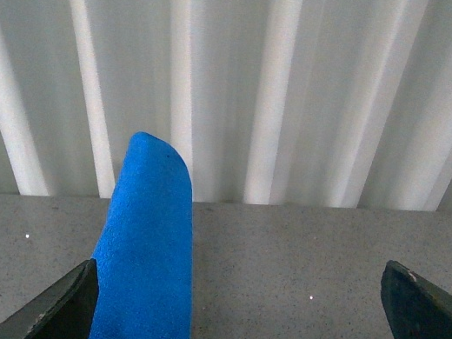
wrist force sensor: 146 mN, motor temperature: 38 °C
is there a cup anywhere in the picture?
no, there's no cup in view.

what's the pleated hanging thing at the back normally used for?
it's normally used to cover a window or screen off a space.

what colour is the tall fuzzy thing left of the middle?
bright blue

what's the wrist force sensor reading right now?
the wrist force sensor reads 146 mN.

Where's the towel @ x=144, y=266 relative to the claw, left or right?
Left.

